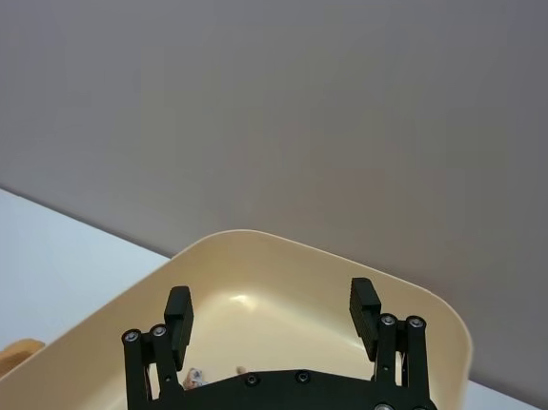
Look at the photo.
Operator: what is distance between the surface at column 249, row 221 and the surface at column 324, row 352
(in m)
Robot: Approx. 0.14 meters
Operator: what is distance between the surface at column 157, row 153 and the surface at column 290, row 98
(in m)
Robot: Approx. 0.18 meters
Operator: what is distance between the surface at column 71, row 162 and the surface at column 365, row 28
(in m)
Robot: Approx. 0.42 meters
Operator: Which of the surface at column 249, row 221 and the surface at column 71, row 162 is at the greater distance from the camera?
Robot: The surface at column 71, row 162
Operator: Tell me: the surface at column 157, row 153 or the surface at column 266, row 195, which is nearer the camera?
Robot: The surface at column 266, row 195
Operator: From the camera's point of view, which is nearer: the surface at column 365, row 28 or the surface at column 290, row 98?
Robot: The surface at column 365, row 28
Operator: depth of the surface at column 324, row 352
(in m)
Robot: Approx. 0.33 meters
